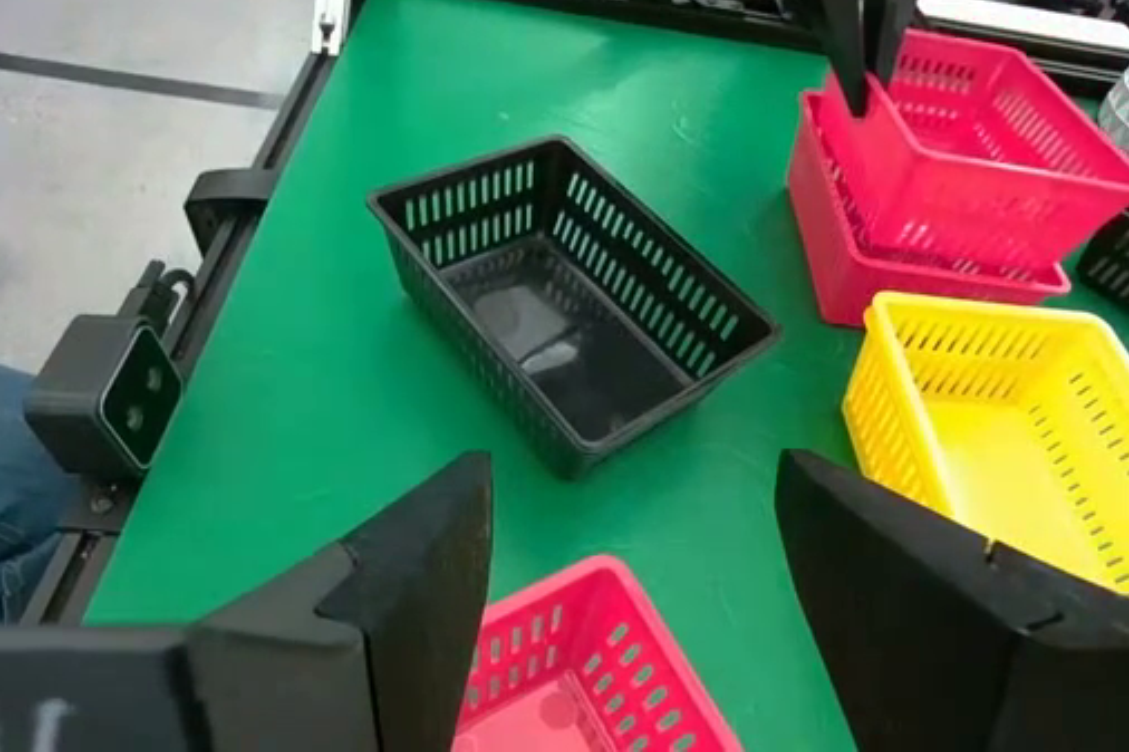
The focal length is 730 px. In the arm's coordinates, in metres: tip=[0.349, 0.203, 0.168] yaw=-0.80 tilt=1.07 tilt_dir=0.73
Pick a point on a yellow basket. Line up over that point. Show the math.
Yellow basket: at (1011, 425)
Going straight down, the gripper lands at: (561, 742)
Offset right in the image ≈ 0.212 m
Offset up in the image ≈ 0.140 m
Image right, in the arm's axes = (cos(yaw), sin(yaw)) = (cos(-0.80), sin(-0.80)) = (0.697, -0.717)
Image up, in the arm's axes = (-sin(yaw), cos(yaw)) = (0.717, 0.697)
Move = offset right × image right + offset up × image up = 0.212 × (0.697, -0.717) + 0.140 × (0.717, 0.697) = (0.248, -0.054) m
New position = tip + move = (0.349, 0.203) + (0.248, -0.054) = (0.597, 0.149) m
Length of the move = √(0.248² + (-0.054)²) = 0.254 m
Lined up before moving (within 0.02 m)? 0.254 ≥ 0.02, so no
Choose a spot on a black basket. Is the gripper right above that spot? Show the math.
Black basket: at (590, 313)
Going straight down, the gripper lands at: (561, 742)
Offset right in the image ≈ 0.012 m
Offset up in the image ≈ 0.189 m
Image right, in the arm's axes = (cos(yaw), sin(yaw)) = (cos(-0.80), sin(-0.80)) = (0.697, -0.717)
Image up, in the arm's axes = (-sin(yaw), cos(yaw)) = (0.717, 0.697)
Move = offset right × image right + offset up × image up = 0.012 × (0.697, -0.717) + 0.189 × (0.717, 0.697) = (0.144, 0.123) m
New position = tip + move = (0.349, 0.203) + (0.144, 0.123) = (0.493, 0.326) m
Length of the move = √(0.144² + 0.123²) = 0.189 m
Lined up (within 0.02 m)? 0.189 ≥ 0.02, so no
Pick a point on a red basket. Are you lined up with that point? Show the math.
Red basket: at (857, 271)
Going straight down, the gripper lands at: (561, 742)
Offset right in the image ≈ 0.137 m
Offset up in the image ≈ 0.197 m
Image right, in the arm's axes = (cos(yaw), sin(yaw)) = (cos(-0.80), sin(-0.80)) = (0.697, -0.717)
Image up, in the arm's axes = (-sin(yaw), cos(yaw)) = (0.717, 0.697)
Move = offset right × image right + offset up × image up = 0.137 × (0.697, -0.717) + 0.197 × (0.717, 0.697) = (0.237, 0.039) m
New position = tip + move = (0.349, 0.203) + (0.237, 0.039) = (0.586, 0.242) m
Length of the move = √(0.237² + 0.039²) = 0.240 m
Lined up (within 0.02 m)? 0.240 ≥ 0.02, so no
